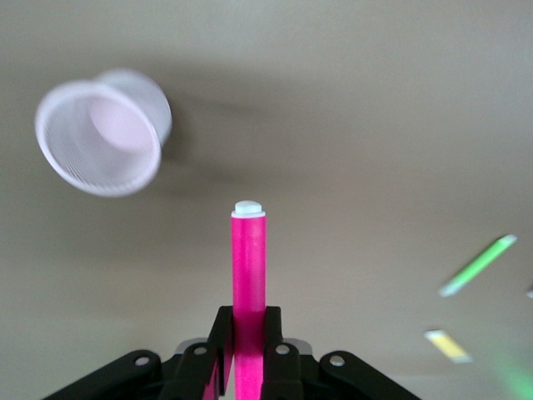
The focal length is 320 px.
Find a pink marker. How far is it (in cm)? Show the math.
Position in the image: (248, 266)
Edge pixels: (232, 300), (265, 300)
Size in pixels = 265 - 232 = 33 px
True size ≈ 1.4 cm
Distance = focal length * true size / size in pixels = 320 * 1.4 / 33 = 13.6 cm
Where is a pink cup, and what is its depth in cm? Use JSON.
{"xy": [103, 133], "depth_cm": 33.6}
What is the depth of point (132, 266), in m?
0.436
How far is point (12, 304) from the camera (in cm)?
44.4
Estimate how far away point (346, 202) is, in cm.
42.9
